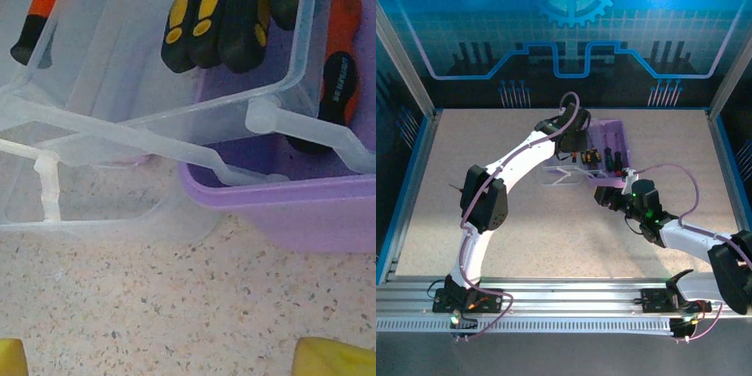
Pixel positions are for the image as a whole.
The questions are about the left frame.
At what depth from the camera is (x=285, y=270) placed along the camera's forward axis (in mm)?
206

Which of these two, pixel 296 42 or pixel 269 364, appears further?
pixel 269 364

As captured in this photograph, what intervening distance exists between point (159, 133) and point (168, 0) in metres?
0.094

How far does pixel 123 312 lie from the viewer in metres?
0.247

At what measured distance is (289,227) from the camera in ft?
0.564

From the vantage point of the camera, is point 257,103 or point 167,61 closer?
point 257,103

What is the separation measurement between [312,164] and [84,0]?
0.425 ft

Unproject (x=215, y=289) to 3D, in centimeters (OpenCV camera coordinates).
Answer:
(1.4, 5.1, 22.1)

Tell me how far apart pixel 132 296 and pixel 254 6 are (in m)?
0.166

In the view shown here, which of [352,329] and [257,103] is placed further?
[352,329]

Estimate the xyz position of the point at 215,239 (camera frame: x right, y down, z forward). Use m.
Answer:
(0.015, 0.028, 0.235)

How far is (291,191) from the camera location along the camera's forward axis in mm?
140

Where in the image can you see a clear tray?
[130, 96]

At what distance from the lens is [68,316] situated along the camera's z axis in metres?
0.270

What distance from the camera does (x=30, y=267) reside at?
1.033ft

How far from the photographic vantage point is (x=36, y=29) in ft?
0.544

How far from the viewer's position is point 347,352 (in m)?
0.083

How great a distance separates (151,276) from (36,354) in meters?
0.098
